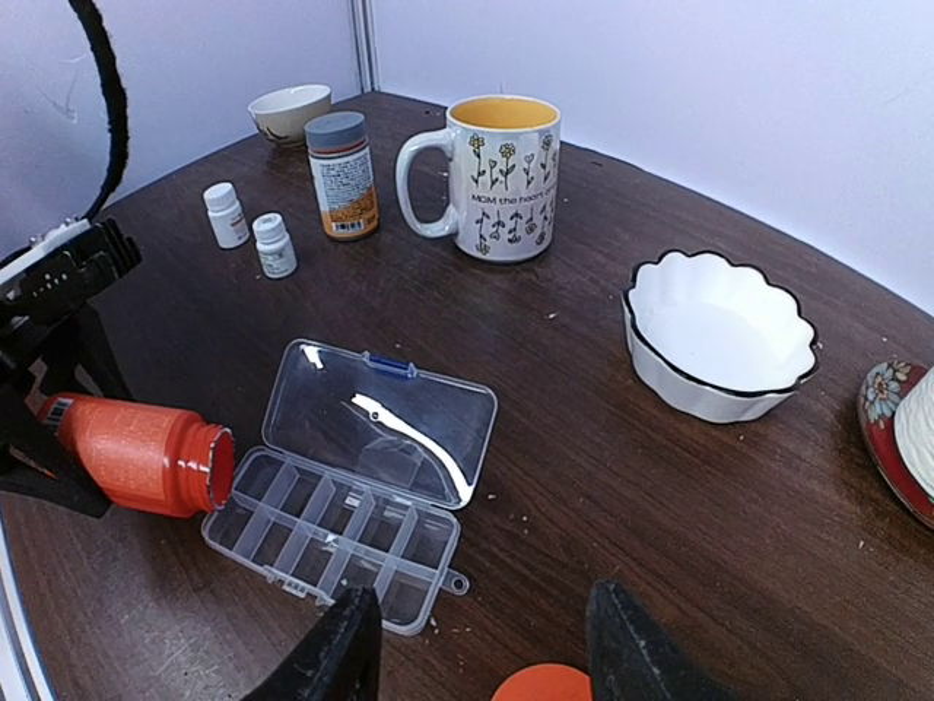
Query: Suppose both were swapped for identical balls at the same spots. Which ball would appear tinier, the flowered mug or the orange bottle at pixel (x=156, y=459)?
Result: The flowered mug.
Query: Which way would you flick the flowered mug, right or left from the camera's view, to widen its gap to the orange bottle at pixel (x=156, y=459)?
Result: Right.
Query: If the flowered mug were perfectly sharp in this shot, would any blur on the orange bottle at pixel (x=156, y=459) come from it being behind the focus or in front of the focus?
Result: In front of the focus.
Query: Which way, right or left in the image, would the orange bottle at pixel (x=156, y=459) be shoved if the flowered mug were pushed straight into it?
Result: Left.
